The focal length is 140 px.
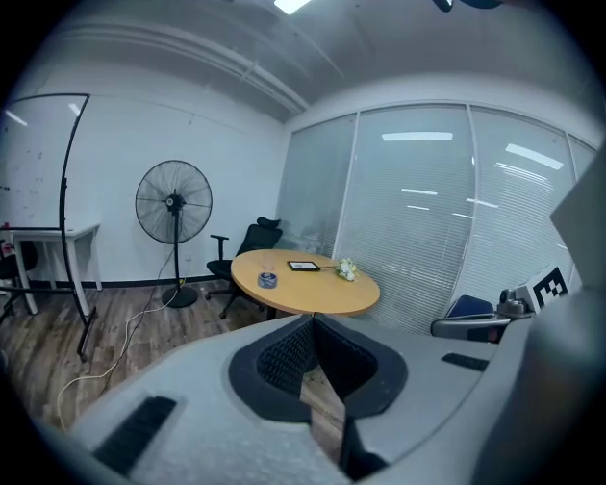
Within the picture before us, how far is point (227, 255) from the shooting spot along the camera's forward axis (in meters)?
1.890

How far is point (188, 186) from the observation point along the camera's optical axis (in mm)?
1122

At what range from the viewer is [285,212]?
195.5cm

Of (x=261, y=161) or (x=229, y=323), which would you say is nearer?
(x=229, y=323)

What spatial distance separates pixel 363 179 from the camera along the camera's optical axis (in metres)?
1.210

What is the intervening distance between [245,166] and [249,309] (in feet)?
5.909

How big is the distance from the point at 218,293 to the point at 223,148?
176.5 centimetres

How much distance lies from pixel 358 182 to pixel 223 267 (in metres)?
1.571

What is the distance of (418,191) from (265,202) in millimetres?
1817

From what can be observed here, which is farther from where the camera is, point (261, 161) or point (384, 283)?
point (261, 161)

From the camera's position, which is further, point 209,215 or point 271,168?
point 271,168

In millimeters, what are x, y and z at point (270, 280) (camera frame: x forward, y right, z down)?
(619, -141, 167)

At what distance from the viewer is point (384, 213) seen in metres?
1.090

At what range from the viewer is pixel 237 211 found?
1840mm

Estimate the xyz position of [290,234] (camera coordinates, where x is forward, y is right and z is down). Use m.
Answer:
(1.883, -0.169, -0.107)

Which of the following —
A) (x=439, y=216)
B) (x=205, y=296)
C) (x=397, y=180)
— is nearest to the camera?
(x=439, y=216)

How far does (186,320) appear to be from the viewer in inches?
40.61

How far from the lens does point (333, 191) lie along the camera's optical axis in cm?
144.6

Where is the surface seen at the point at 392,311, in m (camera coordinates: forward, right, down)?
(1.008, 0.731, 0.564)

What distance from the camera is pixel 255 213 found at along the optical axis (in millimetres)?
2006

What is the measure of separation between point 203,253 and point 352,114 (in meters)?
2.458

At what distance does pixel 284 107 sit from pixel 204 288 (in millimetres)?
2911

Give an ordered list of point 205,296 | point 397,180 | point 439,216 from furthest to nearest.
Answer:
point 205,296 > point 397,180 > point 439,216
